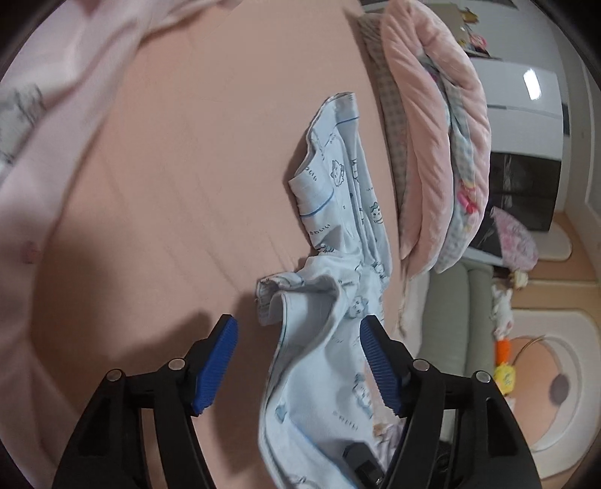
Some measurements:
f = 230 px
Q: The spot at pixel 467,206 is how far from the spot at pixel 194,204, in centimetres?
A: 77.0 centimetres
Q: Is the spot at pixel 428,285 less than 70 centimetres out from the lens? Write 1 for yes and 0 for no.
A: 0
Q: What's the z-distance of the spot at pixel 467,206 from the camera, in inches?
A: 22.7 inches
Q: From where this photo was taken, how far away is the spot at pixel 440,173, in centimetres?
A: 49.5 centimetres
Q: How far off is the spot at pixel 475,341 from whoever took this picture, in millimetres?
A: 957 millimetres
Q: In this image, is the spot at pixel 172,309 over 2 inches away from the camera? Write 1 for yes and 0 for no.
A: 1
